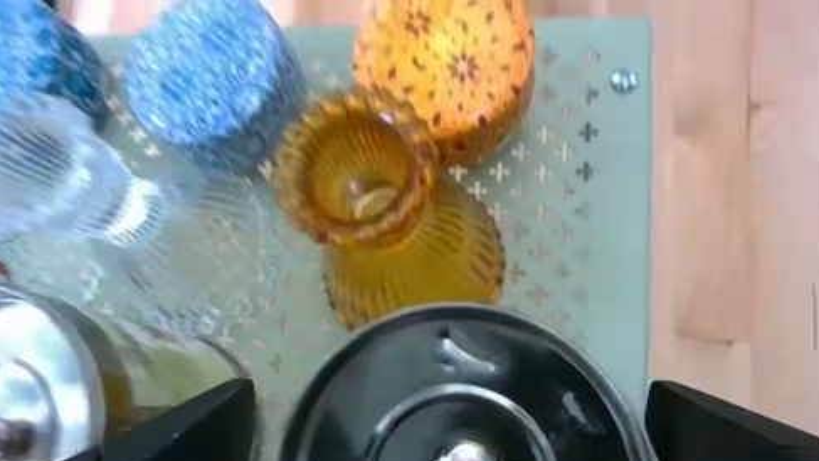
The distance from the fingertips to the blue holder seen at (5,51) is 225 mm.
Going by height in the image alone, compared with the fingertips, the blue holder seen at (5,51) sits higher.
